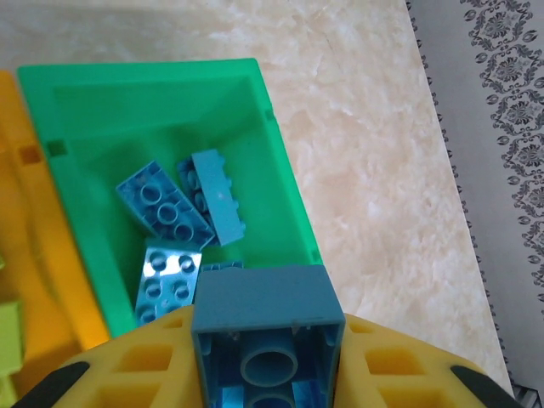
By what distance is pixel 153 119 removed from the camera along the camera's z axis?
212 mm

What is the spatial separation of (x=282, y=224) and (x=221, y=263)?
0.198 feet

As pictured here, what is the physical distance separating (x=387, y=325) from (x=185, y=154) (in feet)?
0.890

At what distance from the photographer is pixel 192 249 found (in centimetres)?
19.9

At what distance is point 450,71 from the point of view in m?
0.496

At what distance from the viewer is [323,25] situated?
35.3cm

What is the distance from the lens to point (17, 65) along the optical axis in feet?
0.646

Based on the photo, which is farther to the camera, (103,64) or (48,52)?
(48,52)

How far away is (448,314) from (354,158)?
0.241 metres

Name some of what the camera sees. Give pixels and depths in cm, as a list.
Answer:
- green bin [285, 186]: 20.0 cm

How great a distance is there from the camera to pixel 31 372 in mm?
181

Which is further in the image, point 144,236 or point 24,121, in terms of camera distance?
point 144,236

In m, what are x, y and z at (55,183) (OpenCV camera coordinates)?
(-0.085, -0.010, 0.134)

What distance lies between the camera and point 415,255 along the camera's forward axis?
395mm

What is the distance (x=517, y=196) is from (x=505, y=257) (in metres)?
0.098

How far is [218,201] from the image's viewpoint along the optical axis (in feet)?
0.730

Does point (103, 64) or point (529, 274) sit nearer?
point (103, 64)

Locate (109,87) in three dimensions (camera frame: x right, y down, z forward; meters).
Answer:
(-0.072, -0.055, 0.152)
